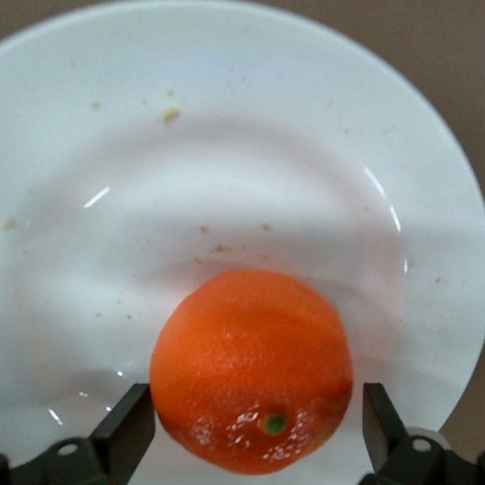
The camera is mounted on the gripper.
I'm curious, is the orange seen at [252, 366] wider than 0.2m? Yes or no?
No

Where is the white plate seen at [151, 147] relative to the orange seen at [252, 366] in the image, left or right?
Left

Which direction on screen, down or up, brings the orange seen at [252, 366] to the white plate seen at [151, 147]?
Up

